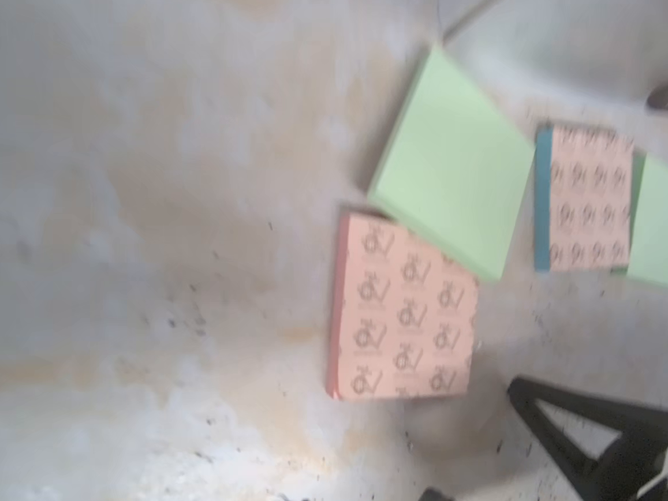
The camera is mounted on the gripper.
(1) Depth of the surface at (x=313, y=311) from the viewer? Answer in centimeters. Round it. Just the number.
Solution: 17
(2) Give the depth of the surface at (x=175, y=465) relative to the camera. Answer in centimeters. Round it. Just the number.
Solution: 15
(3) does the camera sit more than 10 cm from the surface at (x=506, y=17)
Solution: Yes.
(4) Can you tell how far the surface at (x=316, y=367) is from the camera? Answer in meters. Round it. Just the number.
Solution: 0.17
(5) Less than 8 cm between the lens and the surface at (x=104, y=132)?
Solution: No.
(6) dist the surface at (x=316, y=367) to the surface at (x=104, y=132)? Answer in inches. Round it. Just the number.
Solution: 5
